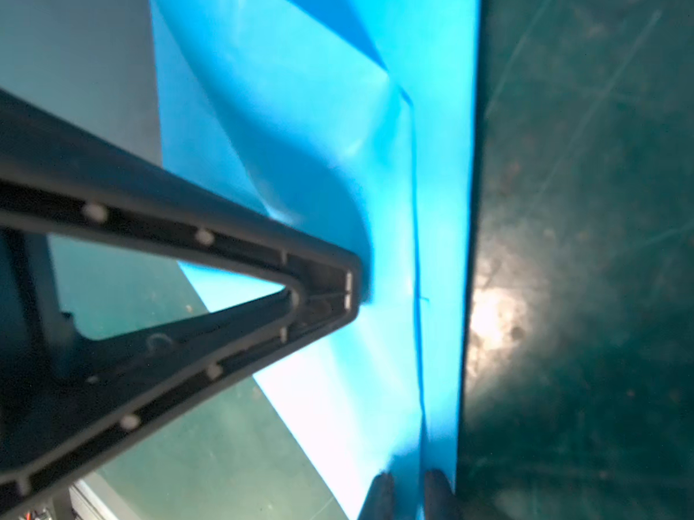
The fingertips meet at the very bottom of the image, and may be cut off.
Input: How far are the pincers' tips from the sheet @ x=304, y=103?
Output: About 0.088 m
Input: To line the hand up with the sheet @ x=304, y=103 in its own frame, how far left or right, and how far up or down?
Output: Left 0.020 m and up 0.081 m
